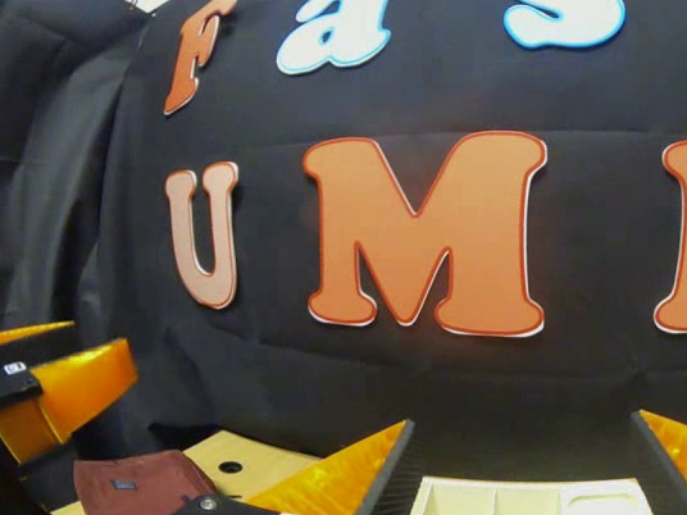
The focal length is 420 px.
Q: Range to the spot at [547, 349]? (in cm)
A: Approximately 48.4cm.
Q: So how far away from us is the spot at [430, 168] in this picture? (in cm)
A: Approximately 52.9cm.
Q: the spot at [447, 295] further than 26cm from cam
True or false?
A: True.
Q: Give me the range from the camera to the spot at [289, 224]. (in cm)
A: Approximately 65.6cm.
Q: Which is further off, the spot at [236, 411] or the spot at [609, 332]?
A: The spot at [236, 411].
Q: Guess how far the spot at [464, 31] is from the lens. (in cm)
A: Approximately 51.8cm.
